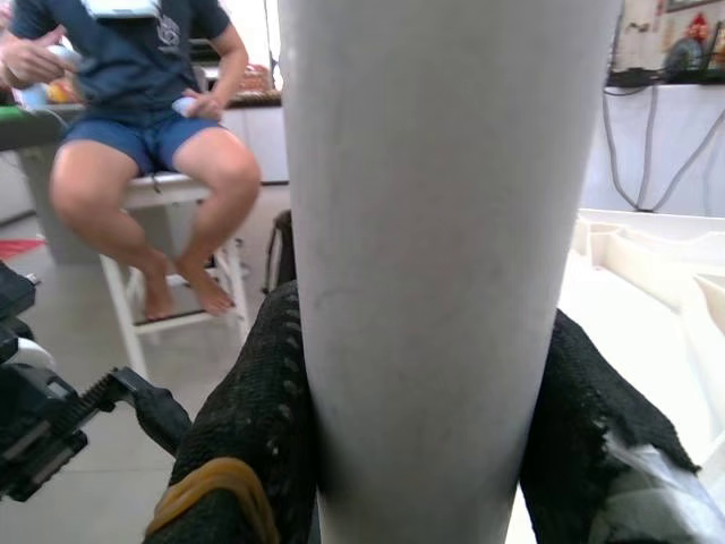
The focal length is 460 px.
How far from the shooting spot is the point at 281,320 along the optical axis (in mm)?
72

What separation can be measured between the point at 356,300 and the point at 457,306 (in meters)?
0.01

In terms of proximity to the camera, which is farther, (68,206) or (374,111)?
(68,206)

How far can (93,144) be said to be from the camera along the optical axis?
1002 mm

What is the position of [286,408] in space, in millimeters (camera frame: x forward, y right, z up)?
(61, -10, -19)

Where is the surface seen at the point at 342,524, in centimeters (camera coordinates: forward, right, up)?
(7.2, -0.3, -4.1)

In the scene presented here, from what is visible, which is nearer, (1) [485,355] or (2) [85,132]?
(1) [485,355]

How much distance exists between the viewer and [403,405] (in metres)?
0.06

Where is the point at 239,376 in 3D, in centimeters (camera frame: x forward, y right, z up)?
(6.4, -1.8, -1.6)

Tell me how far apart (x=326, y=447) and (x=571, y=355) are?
3.8cm

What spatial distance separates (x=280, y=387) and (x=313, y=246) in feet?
0.07

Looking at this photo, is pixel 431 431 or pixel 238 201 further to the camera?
pixel 238 201

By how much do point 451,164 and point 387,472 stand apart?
0.134 ft

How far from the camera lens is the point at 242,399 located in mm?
60

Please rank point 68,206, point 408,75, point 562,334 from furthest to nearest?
point 68,206 > point 562,334 > point 408,75

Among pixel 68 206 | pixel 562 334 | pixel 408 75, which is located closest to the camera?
pixel 408 75

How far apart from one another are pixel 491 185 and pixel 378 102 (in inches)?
0.61

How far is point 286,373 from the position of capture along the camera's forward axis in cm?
6.5

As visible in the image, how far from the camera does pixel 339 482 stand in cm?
6.7

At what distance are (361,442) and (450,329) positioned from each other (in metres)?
0.02

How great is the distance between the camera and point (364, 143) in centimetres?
5.1

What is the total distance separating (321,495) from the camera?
0.07m

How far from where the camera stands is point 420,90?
0.161ft
